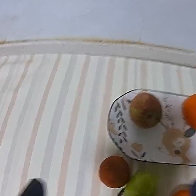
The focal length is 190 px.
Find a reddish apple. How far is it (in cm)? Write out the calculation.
Pixel: (145, 109)
Opposite edges: (134, 97), (156, 124)
Size in pixels = sqrt((156 - 134)^2 + (124 - 97)^2) = 35 px
Physical size: about 6.4 cm
Distance = focal length * physical size / size in pixels = 190 * 6.4 / 35 = 34.7 cm
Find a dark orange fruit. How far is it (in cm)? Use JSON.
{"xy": [114, 172], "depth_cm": 29.9}
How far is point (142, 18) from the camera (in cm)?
36.5
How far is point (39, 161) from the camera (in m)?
0.339
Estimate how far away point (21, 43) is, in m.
0.427
